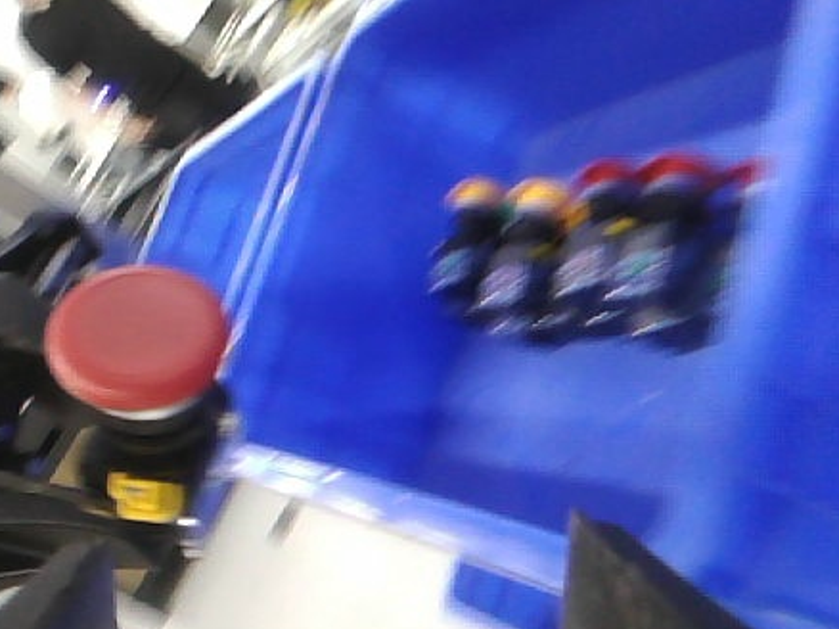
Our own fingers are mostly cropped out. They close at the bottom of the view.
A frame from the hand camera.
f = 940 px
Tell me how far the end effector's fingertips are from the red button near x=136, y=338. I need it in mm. About 98 mm
